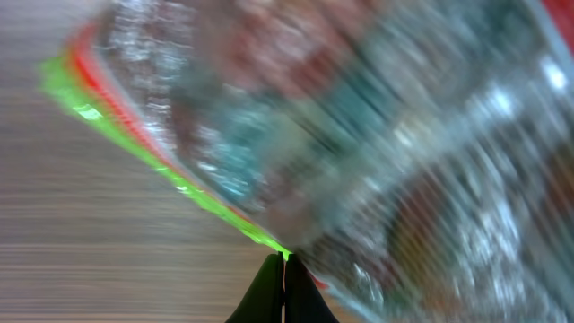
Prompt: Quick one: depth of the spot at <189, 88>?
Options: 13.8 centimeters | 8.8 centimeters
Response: 8.8 centimeters

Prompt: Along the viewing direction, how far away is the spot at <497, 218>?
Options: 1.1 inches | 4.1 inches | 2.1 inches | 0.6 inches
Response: 4.1 inches

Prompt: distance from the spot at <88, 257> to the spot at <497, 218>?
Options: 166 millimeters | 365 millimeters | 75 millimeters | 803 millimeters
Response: 166 millimeters

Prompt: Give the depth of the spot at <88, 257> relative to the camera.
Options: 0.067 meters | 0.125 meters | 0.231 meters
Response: 0.125 meters

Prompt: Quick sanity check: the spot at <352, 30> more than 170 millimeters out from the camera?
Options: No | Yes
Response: No

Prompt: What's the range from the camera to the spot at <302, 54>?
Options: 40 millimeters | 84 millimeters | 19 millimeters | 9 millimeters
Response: 84 millimeters

